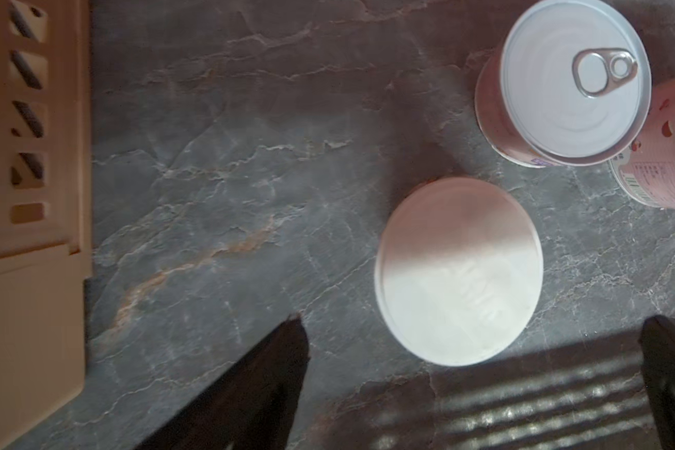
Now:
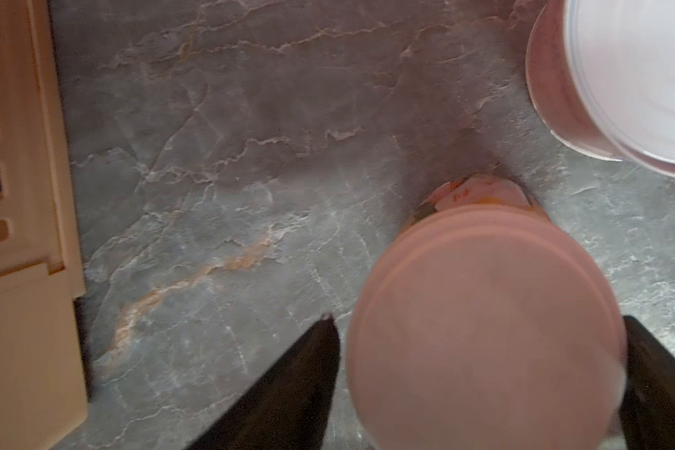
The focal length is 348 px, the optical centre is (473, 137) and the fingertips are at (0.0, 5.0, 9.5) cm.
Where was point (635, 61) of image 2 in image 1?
[540, 98]
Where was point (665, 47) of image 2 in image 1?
[556, 90]
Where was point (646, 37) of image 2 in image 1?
[546, 84]
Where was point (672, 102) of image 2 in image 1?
[561, 121]
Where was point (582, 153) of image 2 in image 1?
[513, 161]
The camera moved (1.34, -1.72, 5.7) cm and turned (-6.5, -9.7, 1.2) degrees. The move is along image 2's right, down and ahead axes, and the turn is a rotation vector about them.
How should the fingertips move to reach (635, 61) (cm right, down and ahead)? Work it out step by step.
In image 1: (540, 98)
Lens distortion: small
With the camera's turn undone = (540, 98) rotated by (6.5, 9.7, -1.2) degrees = (605, 52)
Parallax in x = 605 - 635 = -30 px
Pixels from centre = 605 - 473 = 132 px
Depth = (focal length × move right - pixels from centre × move ahead) / parallax = (348 × 1.34 - 132 × 5.7) / (-30) = (466.32 - 752.4) / (-30) = -286.08 / (-30) = 9.5 cm
Right of the camera = (x - centre x) × depth / focal length = (635 - 473) × 9.5 / 348 = 4.4 cm
Down from the camera = (y - centre y) × depth / focal length = (61 - 137) × 9.5 / 348 = -2.1 cm
Offset = (right, down, depth) - fingertips = (4.4, -2.1, 9.5) - (0.0, 5.0, 9.5) = (4.4, -7.1, 0.0) cm
Between the fingers? no
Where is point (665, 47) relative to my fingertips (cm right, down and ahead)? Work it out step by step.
In image 1: (556, 90)
Lens distortion: small
With the camera's turn undone = (556, 90) rotated by (6.5, 9.7, -1.2) degrees = (623, 42)
Parallax in x = 623 - 665 = -42 px
Pixels from centre = 623 - 473 = 150 px
Depth = (focal length × move right - pixels from centre × move ahead) / parallax = (348 × 1.34 - 150 × 5.7) / (-42) = (466.32 - 855) / (-42) = -388.68 / (-42) = 9.3 cm
Right of the camera = (x - centre x) × depth / focal length = (665 - 473) × 9.3 / 348 = 5.1 cm
Down from the camera = (y - centre y) × depth / focal length = (47 - 137) × 9.3 / 348 = -2.4 cm
Offset = (right, down, depth) - fingertips = (5.1, -2.4, 9.3) - (0.0, 5.0, 9.5) = (5.1, -7.4, -0.2) cm
Between the fingers? no
